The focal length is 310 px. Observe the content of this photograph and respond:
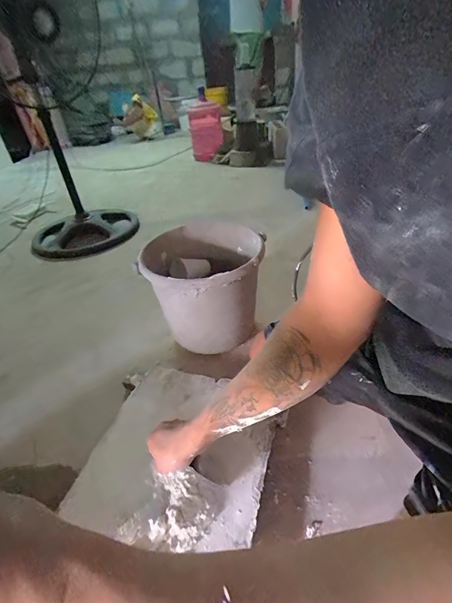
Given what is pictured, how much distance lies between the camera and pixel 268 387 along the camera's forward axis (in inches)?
14.50

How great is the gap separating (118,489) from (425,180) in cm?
60.7

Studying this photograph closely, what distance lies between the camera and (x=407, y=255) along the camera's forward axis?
125 mm

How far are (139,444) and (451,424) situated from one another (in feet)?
1.615

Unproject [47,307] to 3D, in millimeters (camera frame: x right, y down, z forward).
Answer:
(-583, 20, 1012)

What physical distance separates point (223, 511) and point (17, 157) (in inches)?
107.93

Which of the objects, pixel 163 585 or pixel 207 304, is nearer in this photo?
pixel 163 585

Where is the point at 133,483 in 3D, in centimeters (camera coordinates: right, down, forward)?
(-16.1, 31.6, 53.8)

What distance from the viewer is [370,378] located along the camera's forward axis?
41.4 centimetres

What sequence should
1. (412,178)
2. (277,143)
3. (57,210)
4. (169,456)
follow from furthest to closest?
(277,143) > (57,210) > (169,456) > (412,178)

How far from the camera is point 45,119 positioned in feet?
4.443

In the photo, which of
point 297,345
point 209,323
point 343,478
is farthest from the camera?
point 209,323

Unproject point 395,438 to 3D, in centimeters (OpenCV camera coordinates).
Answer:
(31.0, 25.0, 56.5)

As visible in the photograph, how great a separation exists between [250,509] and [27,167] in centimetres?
272.4

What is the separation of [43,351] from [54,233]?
541mm

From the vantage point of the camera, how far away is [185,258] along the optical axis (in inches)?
31.21

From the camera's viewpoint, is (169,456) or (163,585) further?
(169,456)

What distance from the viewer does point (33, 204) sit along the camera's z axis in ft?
5.129

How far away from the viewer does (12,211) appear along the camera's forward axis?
1.510 meters

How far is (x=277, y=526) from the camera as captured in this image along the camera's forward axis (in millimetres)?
486

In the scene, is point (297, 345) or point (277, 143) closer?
point (297, 345)

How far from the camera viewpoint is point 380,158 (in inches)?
5.10

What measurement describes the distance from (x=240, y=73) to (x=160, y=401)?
7.793ft
